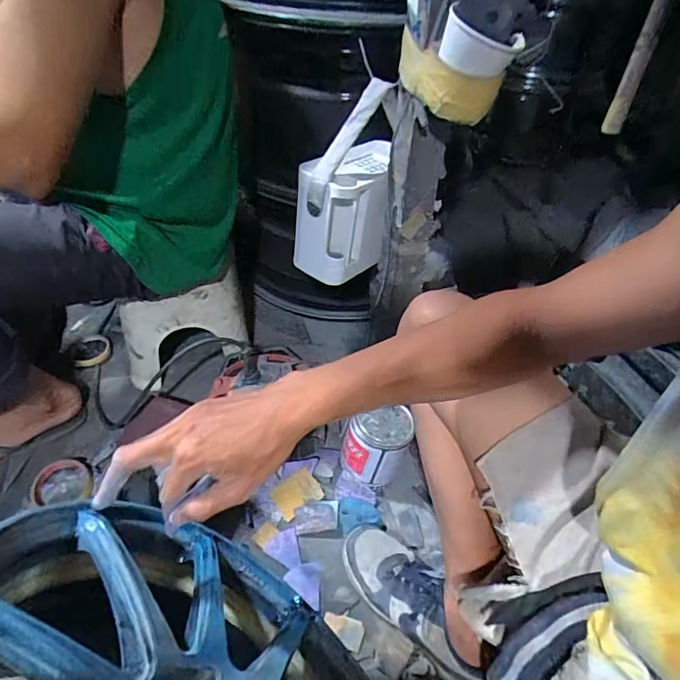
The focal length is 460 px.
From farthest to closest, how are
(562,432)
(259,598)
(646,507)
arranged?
1. (259,598)
2. (562,432)
3. (646,507)

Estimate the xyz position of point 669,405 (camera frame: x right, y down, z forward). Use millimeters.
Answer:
(198, 39, 276)

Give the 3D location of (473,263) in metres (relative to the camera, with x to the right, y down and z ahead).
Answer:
(0.375, -0.215, 1.290)

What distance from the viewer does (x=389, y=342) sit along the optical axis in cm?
41.4

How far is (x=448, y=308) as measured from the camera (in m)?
0.51

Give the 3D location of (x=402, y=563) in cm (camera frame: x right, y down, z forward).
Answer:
(8.7, 31.1, 64.3)

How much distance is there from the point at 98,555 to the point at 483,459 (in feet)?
1.18

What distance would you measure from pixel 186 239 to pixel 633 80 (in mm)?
729

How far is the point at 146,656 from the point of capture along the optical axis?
332mm

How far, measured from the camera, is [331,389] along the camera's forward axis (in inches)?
15.14

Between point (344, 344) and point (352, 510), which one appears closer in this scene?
point (352, 510)

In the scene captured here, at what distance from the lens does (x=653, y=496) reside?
314 millimetres

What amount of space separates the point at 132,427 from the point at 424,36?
0.70 m

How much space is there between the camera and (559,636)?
0.37m

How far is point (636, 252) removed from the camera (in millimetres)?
309

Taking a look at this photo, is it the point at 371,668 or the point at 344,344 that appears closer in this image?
the point at 371,668

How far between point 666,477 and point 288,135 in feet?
2.45

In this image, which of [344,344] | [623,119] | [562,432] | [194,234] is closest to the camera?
[562,432]

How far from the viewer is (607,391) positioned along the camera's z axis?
2.198ft

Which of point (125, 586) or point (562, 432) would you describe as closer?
point (125, 586)

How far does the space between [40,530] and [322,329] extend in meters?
0.75

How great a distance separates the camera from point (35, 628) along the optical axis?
27.0 centimetres

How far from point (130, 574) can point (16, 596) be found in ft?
0.25
